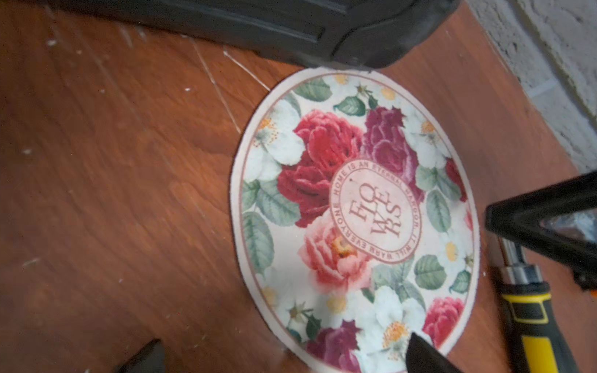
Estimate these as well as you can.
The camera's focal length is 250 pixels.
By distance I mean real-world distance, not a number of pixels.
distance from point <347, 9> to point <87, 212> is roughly 14.1cm
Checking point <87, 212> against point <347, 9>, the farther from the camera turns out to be point <347, 9>.
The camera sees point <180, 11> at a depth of 11.1cm.
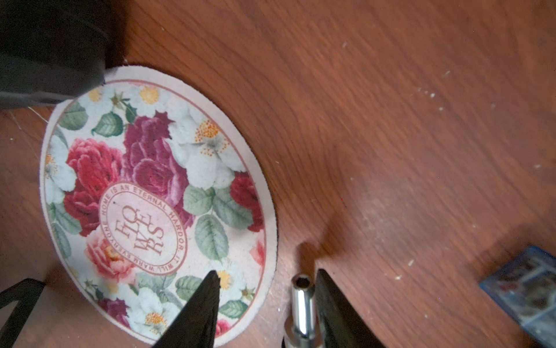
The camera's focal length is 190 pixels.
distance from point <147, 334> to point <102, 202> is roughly 9.8cm
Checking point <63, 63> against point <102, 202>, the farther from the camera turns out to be point <102, 202>.
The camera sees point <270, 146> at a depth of 9.7cm.
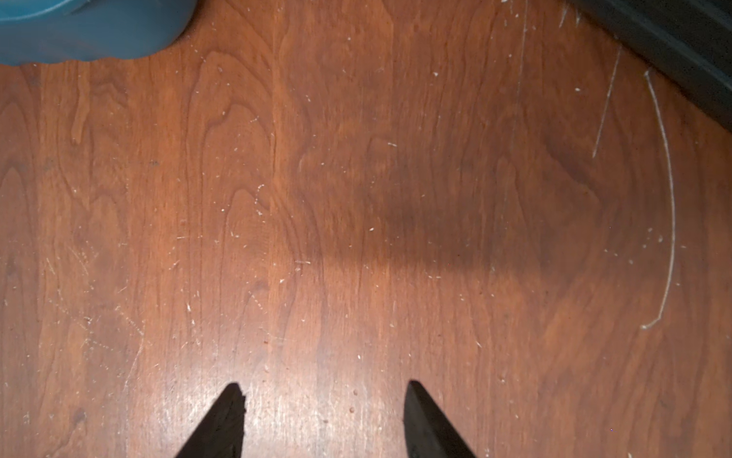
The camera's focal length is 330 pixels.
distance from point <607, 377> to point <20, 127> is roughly 34.5cm
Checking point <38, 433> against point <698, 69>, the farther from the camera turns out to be point <38, 433>.
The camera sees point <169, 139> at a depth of 17.0cm.
